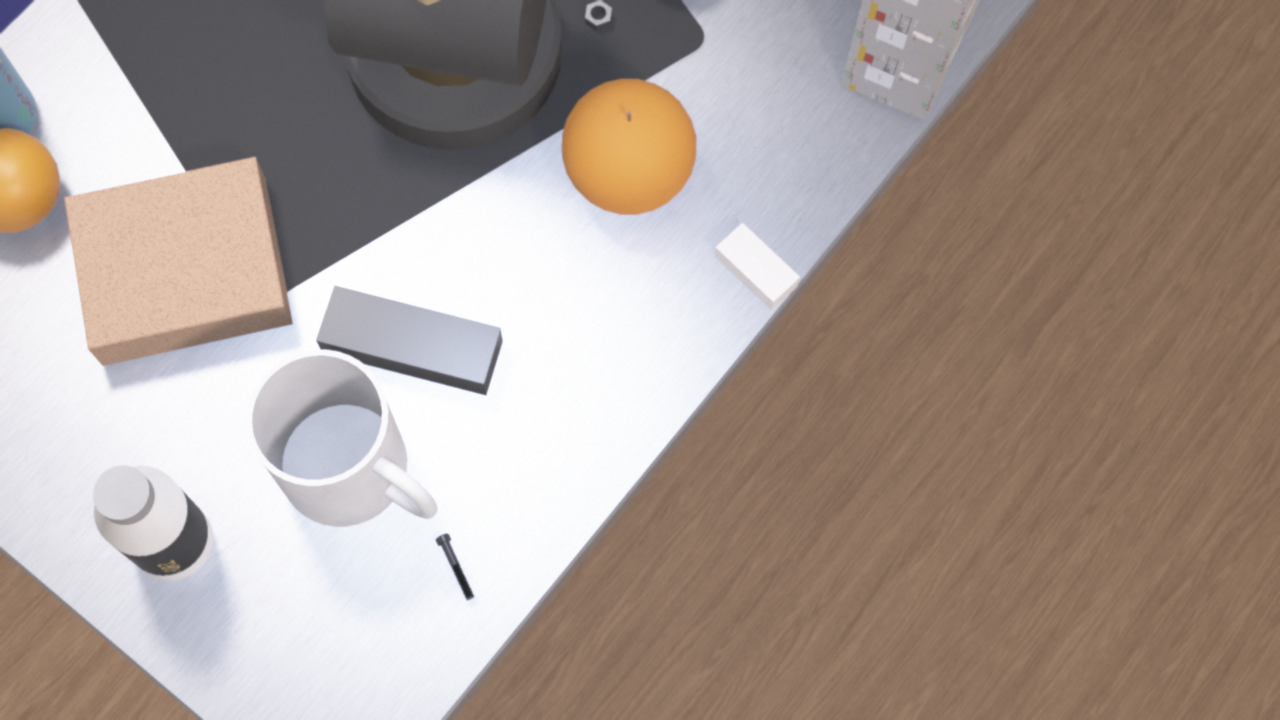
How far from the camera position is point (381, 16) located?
1066mm

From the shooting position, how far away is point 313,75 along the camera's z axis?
1188 millimetres

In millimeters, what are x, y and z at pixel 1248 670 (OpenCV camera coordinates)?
(656, 335, 1977)

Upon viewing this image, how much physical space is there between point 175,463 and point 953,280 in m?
1.202

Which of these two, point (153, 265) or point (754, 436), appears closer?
point (153, 265)

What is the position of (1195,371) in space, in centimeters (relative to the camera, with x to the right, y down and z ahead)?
(63.1, 1.3, 208.1)

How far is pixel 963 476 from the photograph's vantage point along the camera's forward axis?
80.32 inches

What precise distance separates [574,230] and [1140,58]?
125.9 centimetres

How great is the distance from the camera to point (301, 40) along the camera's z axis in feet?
3.922

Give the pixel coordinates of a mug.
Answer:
[330, 436]

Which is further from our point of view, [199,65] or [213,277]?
[199,65]

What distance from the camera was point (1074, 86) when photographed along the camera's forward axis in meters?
2.191

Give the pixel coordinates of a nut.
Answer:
(598, 8)

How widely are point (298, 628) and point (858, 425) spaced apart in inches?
42.49

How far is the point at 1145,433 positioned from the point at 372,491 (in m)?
1.237

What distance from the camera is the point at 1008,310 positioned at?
2.101 meters

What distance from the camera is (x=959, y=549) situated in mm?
2014

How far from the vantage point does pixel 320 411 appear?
1115 mm
